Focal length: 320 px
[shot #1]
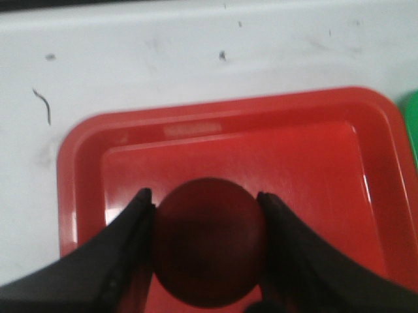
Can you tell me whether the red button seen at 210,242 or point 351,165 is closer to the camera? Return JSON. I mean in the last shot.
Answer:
{"answer": "red button seen at 210,242"}
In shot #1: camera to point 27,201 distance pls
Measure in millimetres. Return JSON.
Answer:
{"answer_mm": 252}
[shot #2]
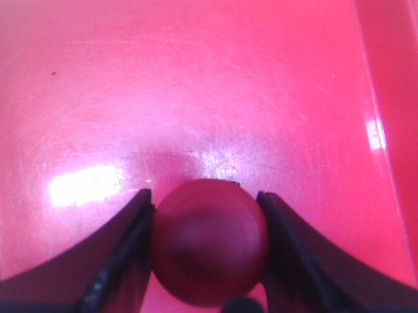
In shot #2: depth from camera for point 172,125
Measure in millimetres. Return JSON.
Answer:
{"answer_mm": 162}
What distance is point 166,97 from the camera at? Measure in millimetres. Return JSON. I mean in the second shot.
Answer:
{"answer_mm": 163}
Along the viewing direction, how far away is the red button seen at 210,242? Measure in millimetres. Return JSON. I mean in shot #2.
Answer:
{"answer_mm": 93}
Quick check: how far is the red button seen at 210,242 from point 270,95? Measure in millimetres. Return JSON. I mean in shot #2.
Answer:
{"answer_mm": 99}
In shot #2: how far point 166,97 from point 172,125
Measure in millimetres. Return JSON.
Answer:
{"answer_mm": 15}
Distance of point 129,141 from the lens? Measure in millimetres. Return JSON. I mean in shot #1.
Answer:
{"answer_mm": 253}
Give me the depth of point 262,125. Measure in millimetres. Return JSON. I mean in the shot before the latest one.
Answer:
{"answer_mm": 260}
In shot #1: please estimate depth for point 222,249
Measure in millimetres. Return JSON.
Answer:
{"answer_mm": 95}
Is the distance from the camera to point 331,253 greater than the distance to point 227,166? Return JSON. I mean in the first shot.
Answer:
{"answer": false}
